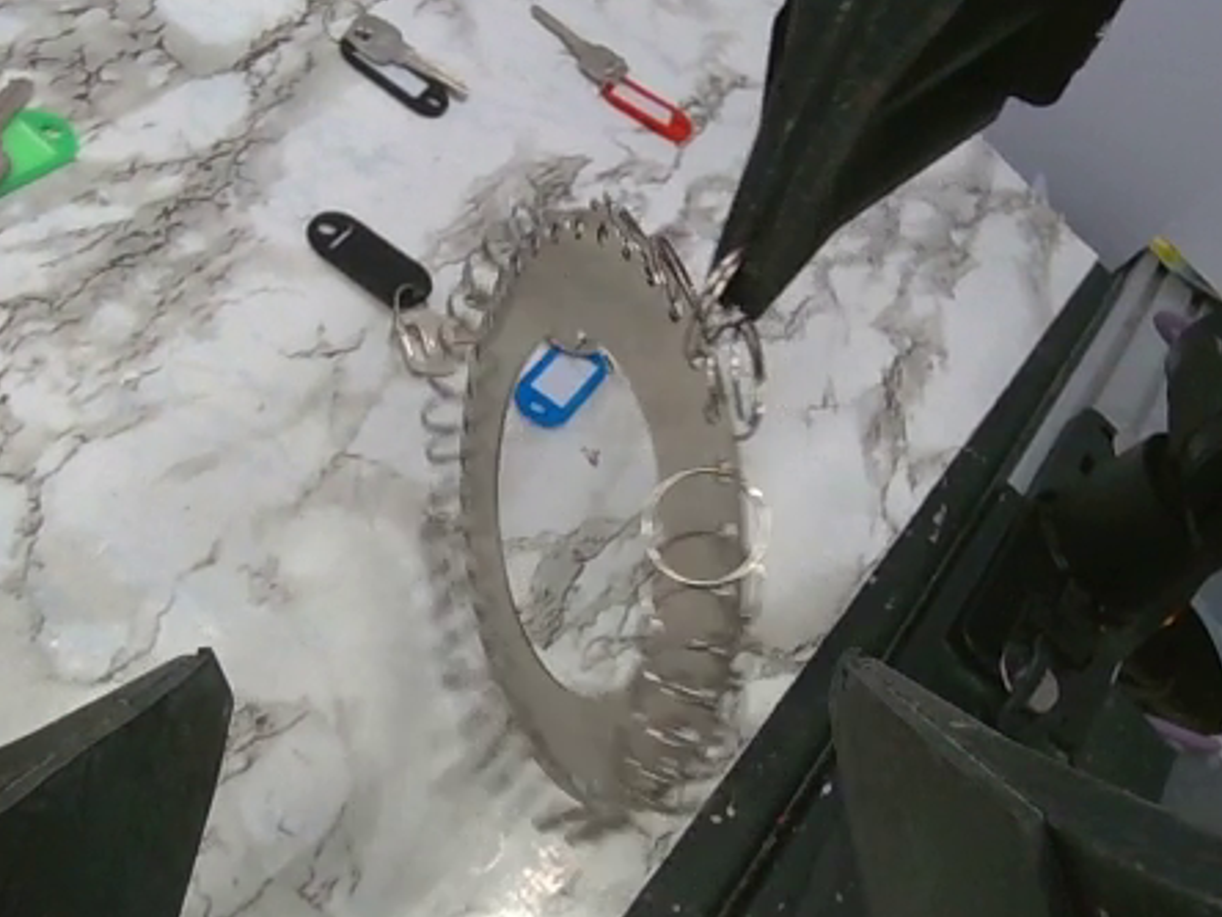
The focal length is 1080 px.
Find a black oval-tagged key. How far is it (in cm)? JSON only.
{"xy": [364, 260], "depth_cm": 37.6}
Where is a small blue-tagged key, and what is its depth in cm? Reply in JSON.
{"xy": [554, 386], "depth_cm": 39.1}
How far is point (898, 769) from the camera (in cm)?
12.3
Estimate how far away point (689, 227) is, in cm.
47.5
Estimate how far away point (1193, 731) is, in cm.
48.2
